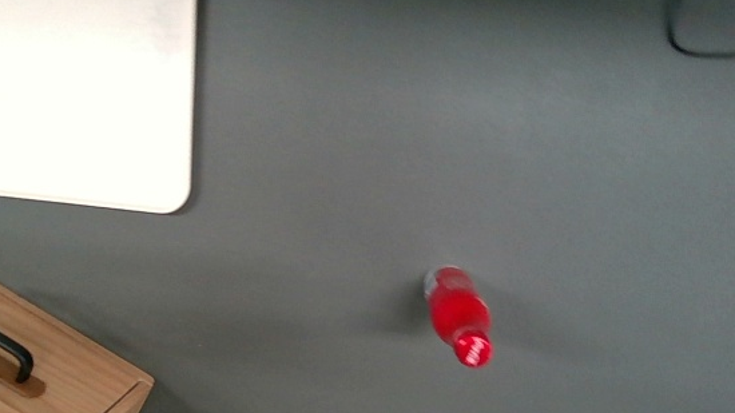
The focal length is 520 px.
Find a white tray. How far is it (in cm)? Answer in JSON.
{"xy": [38, 71], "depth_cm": 58.1}
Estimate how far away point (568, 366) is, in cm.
59.1
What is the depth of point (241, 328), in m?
0.63
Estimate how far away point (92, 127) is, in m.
0.59
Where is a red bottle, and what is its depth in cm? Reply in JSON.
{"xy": [457, 308], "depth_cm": 46.1}
